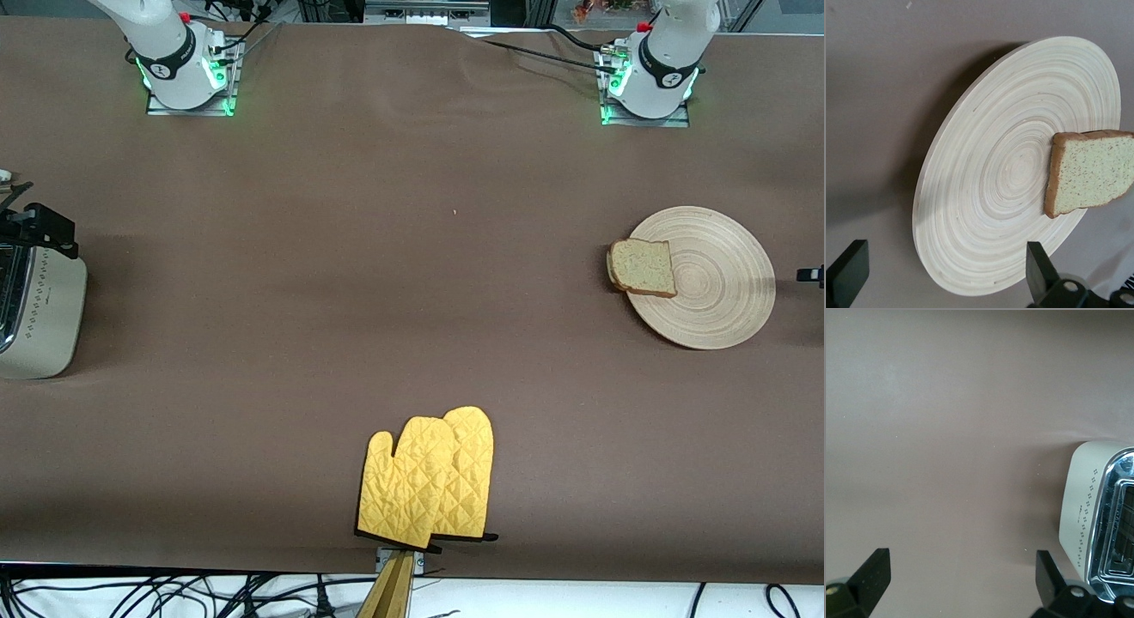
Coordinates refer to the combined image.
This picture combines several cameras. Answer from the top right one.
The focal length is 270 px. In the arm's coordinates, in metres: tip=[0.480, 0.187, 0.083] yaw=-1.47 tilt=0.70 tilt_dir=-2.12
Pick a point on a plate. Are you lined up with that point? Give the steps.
Plate: at (1017, 177)
Spot straight below the gripper: (912, 201)
Error right in the picture ≈ 0.141 m
Error up in the picture ≈ -0.049 m (as if seen from straight overhead; perspective puts the point's pixel above the landing spot)
Picture right, in the arm's axes = (cos(yaw), sin(yaw)) = (cos(-1.47), sin(-1.47)) = (0.101, -0.995)
Picture up, in the arm's axes = (-sin(yaw), cos(yaw)) = (0.995, 0.101)
Move = error right × picture right + error up × picture up = 0.141 × (0.101, -0.995) + (-0.049) × (0.995, 0.101) = (-0.035, -0.145) m
New position = tip + move = (0.480, 0.187) + (-0.035, -0.145) = (0.445, 0.042) m
Distance to move = √((-0.035)² + (-0.145)²) = 0.149 m
Lined up (within 0.02 m)? 0.149 ≥ 0.02, so no
